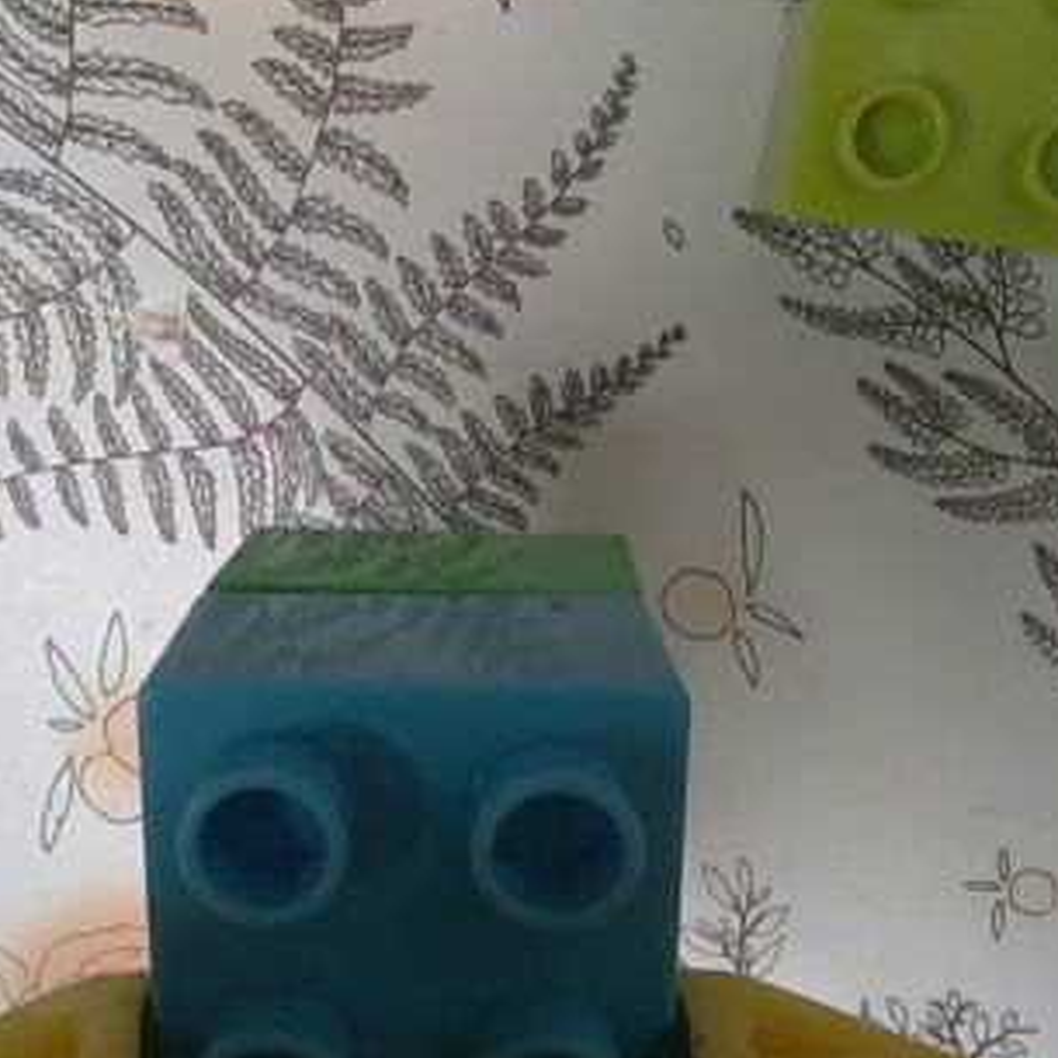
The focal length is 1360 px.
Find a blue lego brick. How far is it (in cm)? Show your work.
Location: (411, 796)
Edges: (154, 979), (674, 979)
Span in the image = 674 − 154 = 520 px
Real span ≈ 3.2 cm
Depth = focal length × real span ÷ span in the image = 1360 × 3.2 ÷ 520 = 8.4 cm
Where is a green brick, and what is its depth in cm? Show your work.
Location: (282, 560)
Edges: (231, 560), (633, 566)
Span in the image = √((633 − 231)² + (566 − 560)²) = 402 px
Real span ≈ 3.2 cm
Depth = focal length × real span ÷ span in the image = 1360 × 3.2 ÷ 402 = 10.8 cm
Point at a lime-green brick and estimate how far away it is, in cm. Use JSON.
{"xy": [990, 32], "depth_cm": 11.8}
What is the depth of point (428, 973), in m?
0.08
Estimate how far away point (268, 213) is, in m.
0.15
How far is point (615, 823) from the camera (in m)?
0.08
